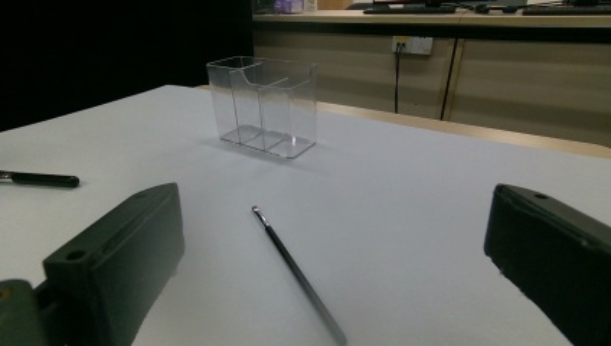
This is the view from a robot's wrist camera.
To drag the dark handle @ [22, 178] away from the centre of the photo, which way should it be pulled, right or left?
left
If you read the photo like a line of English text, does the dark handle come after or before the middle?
before
